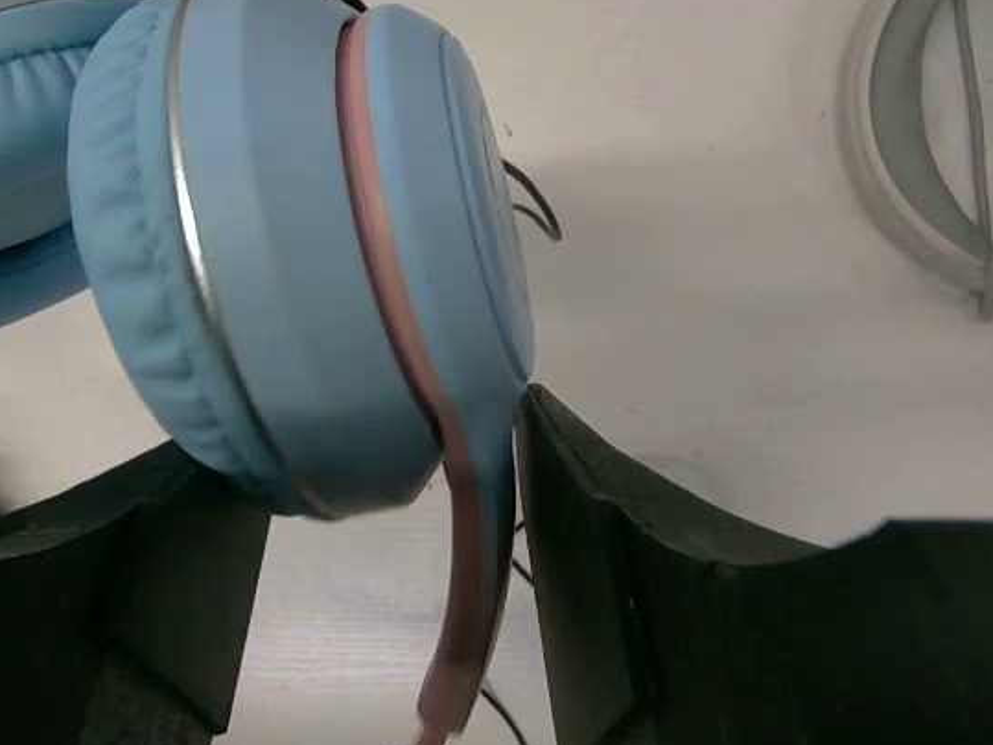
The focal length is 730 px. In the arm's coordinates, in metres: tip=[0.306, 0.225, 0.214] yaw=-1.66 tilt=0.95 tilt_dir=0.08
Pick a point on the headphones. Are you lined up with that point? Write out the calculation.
Headphones: pixel (251, 157)
Spot straight below the gripper: (396, 401)
Offset right in the image ≈ -0.001 m
Offset up in the image ≈ 0.034 m
Image right, in the arm's axes = (cos(yaw), sin(yaw)) = (cos(-1.66), sin(-1.66)) = (-0.089, -0.996)
Image up, in the arm's axes = (-sin(yaw), cos(yaw)) = (0.996, -0.089)
Move = offset right × image right + offset up × image up = -0.001 × (-0.089, -0.996) + 0.034 × (0.996, -0.089) = (0.034, -0.002) m
New position = tip + move = (0.306, 0.225) + (0.034, -0.002) = (0.340, 0.223) m
Length of the move = √(0.034² + (-0.002)²) = 0.034 m
Lined up (within 0.02 m)? 0.034 ≥ 0.02, so no
